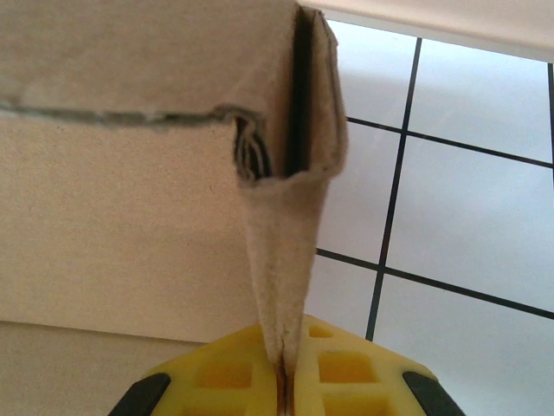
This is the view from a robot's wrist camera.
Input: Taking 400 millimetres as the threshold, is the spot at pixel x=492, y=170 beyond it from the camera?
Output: Nope
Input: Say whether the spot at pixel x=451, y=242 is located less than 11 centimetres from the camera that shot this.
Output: Nope
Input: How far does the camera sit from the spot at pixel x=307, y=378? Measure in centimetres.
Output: 6.1
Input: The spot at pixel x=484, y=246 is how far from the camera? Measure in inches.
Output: 7.9
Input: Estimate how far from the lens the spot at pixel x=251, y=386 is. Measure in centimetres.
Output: 6.0
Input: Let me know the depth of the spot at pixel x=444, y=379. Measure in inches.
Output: 6.7
